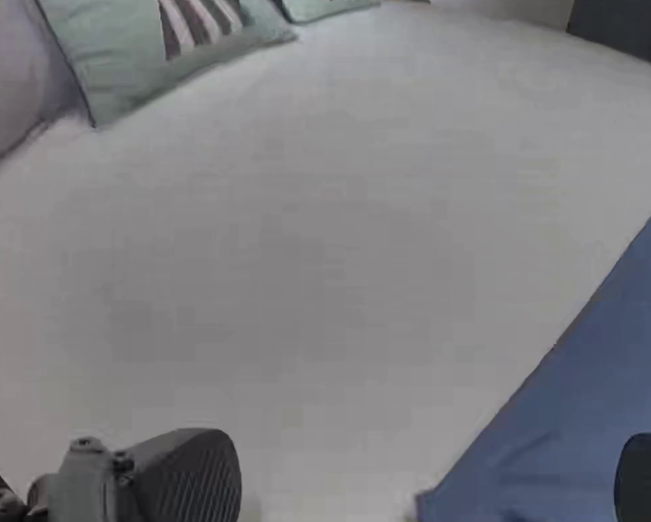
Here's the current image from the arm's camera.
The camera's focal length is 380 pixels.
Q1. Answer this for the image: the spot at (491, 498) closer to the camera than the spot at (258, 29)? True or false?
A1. True

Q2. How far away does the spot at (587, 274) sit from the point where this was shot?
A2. Around 9 inches.

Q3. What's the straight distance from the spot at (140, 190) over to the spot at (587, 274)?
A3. Straight line: 15 inches.

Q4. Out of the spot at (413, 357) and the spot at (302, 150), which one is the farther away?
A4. The spot at (302, 150) is the more distant one.

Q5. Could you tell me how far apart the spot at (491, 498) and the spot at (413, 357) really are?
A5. Looks like 3 inches.

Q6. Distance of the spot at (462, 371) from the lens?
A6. The camera is 7 inches from the spot at (462, 371).

